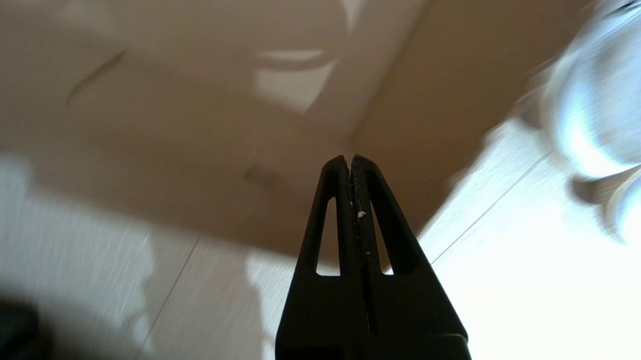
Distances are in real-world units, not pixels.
Please compute the straight-line distance between the spot at (35, 6) and the spot at (147, 58).
Roughly 7 cm in a straight line.

distance camera the spot at (91, 38)
Roughly 23 cm.

Range to the spot at (35, 6)?
Around 21 cm.

Check whether the distance from the camera to the spot at (92, 61) exceeds 60 cm.
no

State how much farther from the camera the spot at (35, 332) is than the spot at (147, 58).
About 9 cm further away.

What's the spatial distance between the spot at (129, 10) and the spot at (92, 61)?
Best guess: 5 cm.

Give the depth of the spot at (129, 10) relative to the camera.
About 21 cm.

